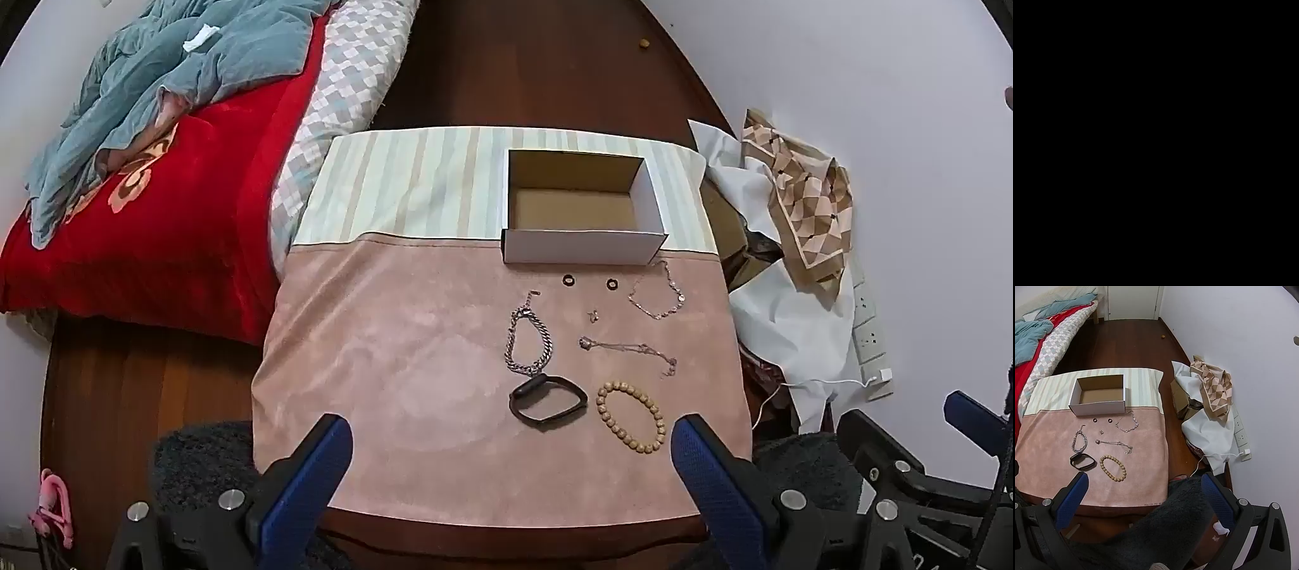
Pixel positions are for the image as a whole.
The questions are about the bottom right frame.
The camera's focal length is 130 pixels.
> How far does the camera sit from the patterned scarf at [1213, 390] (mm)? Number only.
787
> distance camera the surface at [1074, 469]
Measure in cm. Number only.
33.9
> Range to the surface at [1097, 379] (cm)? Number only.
42.6
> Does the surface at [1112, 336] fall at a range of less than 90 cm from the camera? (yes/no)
no
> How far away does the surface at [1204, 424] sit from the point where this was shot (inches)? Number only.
32.1
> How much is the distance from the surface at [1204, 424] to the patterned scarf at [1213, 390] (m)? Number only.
0.226
